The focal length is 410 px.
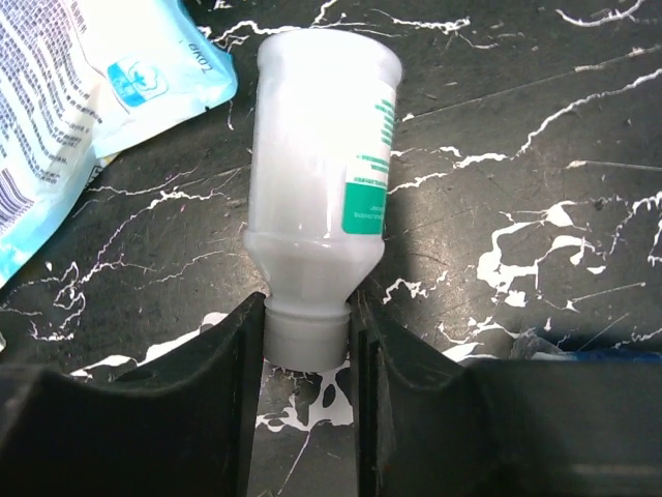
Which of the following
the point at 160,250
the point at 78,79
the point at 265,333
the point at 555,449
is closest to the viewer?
the point at 555,449

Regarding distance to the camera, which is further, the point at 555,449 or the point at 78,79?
the point at 78,79

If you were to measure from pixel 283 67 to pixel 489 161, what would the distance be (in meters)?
0.08

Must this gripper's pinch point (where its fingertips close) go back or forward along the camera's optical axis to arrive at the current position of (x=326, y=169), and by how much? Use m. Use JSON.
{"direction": "back", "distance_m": 0.040}

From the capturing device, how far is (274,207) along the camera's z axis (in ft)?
0.36

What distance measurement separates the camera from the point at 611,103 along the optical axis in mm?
143

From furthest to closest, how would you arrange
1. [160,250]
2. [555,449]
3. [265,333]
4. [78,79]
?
[160,250]
[78,79]
[265,333]
[555,449]

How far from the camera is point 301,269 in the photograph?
11.1 centimetres

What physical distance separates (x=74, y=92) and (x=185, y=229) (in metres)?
0.06

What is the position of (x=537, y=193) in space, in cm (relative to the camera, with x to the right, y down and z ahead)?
(7.5, -2.2, 14.8)

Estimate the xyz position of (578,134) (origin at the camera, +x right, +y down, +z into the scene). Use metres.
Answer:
(0.089, -0.042, 0.145)

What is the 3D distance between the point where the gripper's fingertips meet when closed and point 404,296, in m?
0.04

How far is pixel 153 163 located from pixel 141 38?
47 millimetres

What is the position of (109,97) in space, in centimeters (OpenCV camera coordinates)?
(-7.5, -5.2, 13.6)

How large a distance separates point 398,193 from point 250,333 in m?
0.08

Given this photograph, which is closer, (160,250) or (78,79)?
(78,79)

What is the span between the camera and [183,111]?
13.9 centimetres

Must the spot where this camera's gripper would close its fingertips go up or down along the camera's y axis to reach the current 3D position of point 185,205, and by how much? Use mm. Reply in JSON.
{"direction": "up", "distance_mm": 35}

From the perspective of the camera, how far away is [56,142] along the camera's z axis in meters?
0.14

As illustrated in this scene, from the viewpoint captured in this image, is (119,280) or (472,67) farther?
(119,280)

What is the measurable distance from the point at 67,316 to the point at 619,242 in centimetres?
22.1

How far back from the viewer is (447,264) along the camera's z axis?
0.15m

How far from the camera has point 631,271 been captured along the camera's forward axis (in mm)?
147

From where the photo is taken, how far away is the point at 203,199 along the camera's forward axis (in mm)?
161

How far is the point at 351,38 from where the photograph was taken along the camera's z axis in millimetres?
105

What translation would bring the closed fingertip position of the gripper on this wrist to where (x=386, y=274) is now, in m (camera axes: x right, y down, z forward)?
(0.029, -0.008, 0.007)
